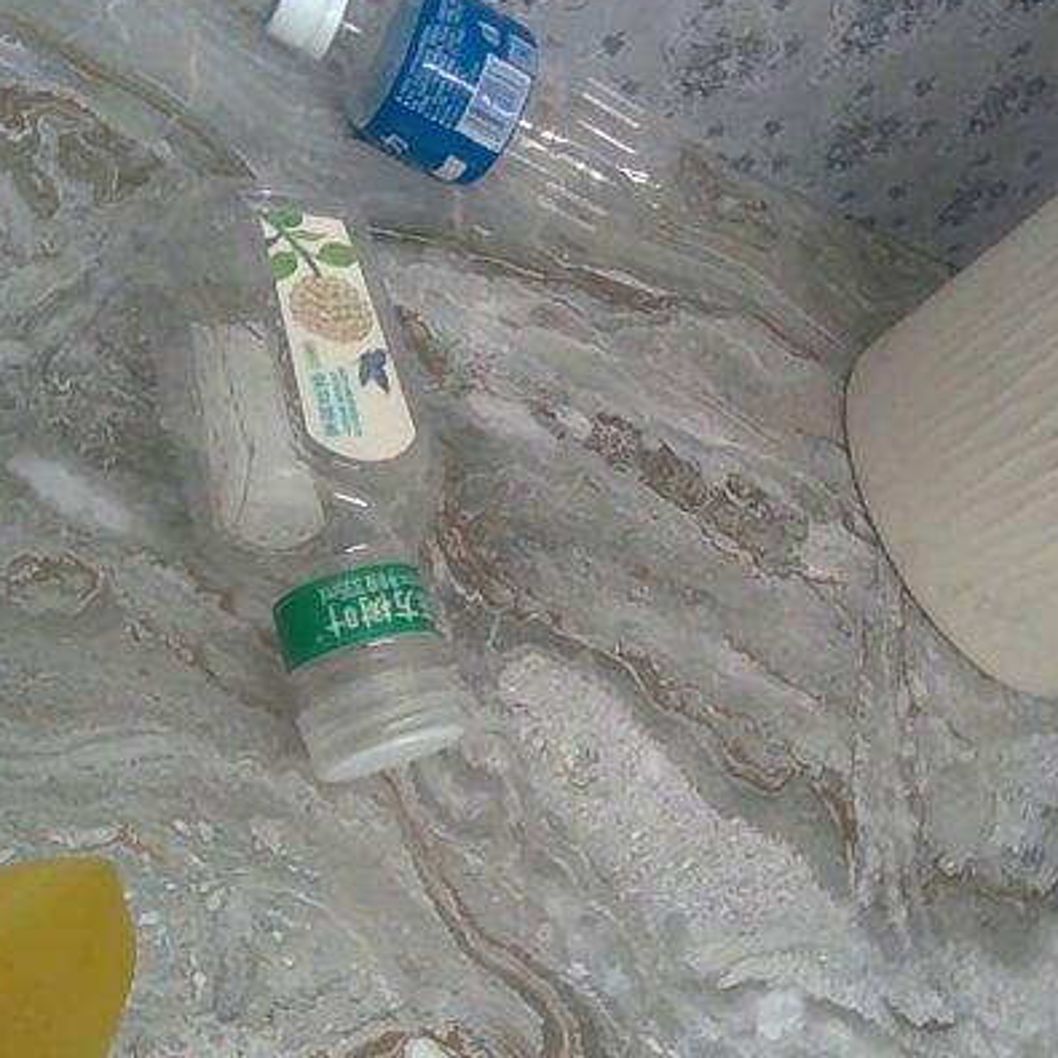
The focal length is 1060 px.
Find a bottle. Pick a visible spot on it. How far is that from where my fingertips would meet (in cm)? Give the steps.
Where the fingertips would meet: pixel (641, 919), depth ~ 9.3 cm
Bottle: pixel (287, 389), depth ~ 26.8 cm
Ahead = object depth - fingertip depth = 26.8 - 9.3 = 17.5 cm
Right of the fingertips ~ -8.8 cm
Down from the fingertips ~ -6.9 cm
Total distance = sqrt(ahead**2 + right**2 + down**2) = sqrt(17.5**2 + (-8.8)**2 + (-6.9)**2) = 20.8 cm
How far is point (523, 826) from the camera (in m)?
0.321
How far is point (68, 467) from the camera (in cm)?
28.1
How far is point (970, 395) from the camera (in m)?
0.470
